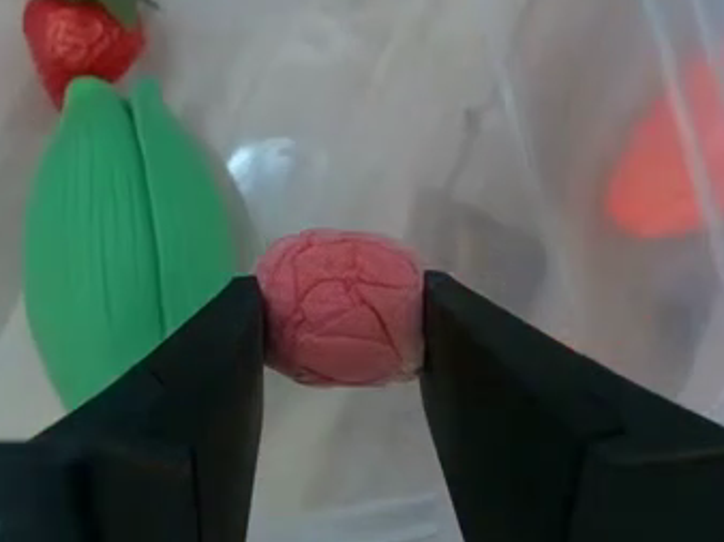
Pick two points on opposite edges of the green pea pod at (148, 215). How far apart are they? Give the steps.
Real size ≈ 4.7 cm
Endpoints: (25, 263), (215, 190)
Size in pixels = √((215 - 25)² + (263 - 190)²) = 204 px
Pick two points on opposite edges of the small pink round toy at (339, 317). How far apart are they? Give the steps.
Real size ≈ 2.1 cm
Endpoints: (337, 231), (341, 383)
Size in pixels = √((341 - 337)² + (383 - 231)²) = 152 px
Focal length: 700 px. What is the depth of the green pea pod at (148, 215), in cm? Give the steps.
Distance = focal length × real size / size in pixels = 700 × 4.7 / 204 = 16.1 cm
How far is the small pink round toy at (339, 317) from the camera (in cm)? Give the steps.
Distance = focal length × real size / size in pixels = 700 × 2.1 / 152 = 9.7 cm
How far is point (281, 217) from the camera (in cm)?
19.5
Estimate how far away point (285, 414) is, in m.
0.188
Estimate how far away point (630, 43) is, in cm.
19.1
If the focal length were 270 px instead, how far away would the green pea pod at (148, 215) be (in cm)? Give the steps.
Distance = focal length × real size / size in pixels = 270 × 4.7 / 204 = 6.2 cm
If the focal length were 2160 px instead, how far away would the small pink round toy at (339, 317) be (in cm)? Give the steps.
Distance = focal length × real size / size in pixels = 2160 × 2.1 / 152 = 29.8 cm
